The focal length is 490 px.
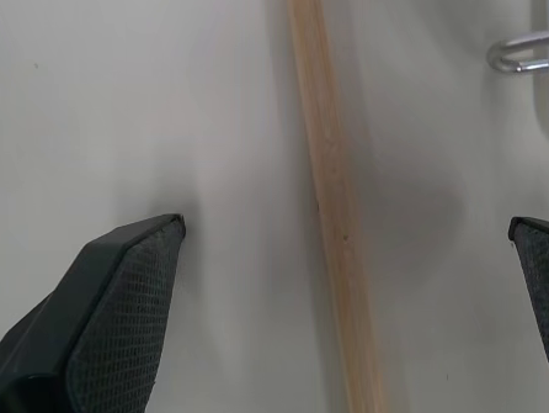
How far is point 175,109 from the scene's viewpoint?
108 millimetres

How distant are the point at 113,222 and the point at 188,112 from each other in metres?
0.029

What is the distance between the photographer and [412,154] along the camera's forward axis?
111mm

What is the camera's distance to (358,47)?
0.366 ft

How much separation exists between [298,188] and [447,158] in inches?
1.42

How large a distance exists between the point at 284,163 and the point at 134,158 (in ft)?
0.108

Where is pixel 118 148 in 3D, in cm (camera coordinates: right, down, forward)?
(-3.4, -1.3, 10.8)

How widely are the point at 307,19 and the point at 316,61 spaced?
0.40 inches

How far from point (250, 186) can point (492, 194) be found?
0.187ft

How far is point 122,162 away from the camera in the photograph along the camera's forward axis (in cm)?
10.8

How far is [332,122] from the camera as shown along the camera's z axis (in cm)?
10.9

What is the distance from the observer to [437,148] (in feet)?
0.366

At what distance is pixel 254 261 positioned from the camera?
0.107m

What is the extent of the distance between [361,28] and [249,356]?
0.258 feet

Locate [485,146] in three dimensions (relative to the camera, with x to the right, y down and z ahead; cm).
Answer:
(5.0, -1.4, 11.2)

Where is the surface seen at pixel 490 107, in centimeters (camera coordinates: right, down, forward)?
(5.2, -2.4, 11.3)

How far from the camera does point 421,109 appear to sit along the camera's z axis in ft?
0.367

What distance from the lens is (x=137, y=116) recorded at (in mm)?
108
